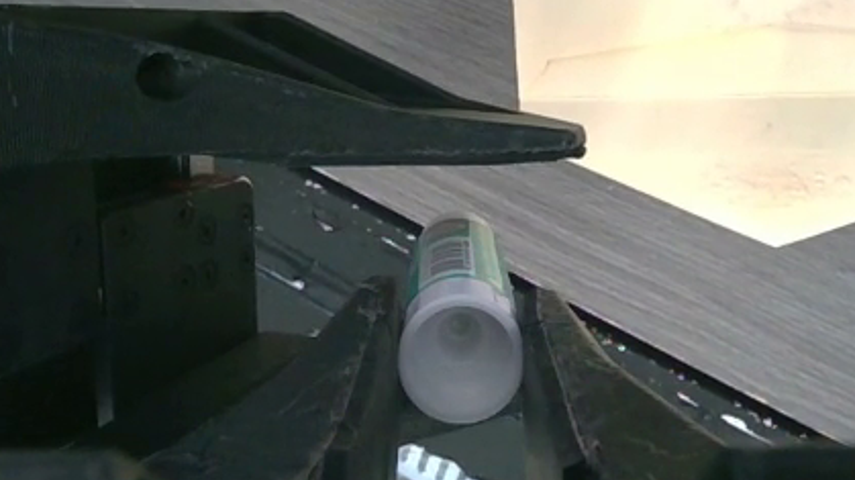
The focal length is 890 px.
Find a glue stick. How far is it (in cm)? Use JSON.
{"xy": [458, 360], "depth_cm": 12.8}
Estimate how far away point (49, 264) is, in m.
0.151
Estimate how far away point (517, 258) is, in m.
0.408
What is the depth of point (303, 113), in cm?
14.9
